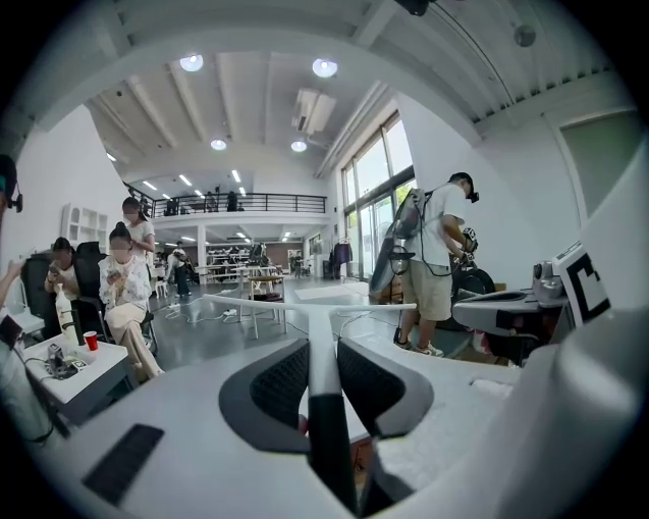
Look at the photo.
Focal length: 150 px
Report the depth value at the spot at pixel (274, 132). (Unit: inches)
175 in.
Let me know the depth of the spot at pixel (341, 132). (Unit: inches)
147 in.
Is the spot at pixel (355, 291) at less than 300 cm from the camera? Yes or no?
No.
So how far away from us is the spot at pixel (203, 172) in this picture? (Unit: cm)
463 cm.
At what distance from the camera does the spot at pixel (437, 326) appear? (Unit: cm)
151 cm.
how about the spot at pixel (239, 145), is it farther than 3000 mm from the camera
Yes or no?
Yes.
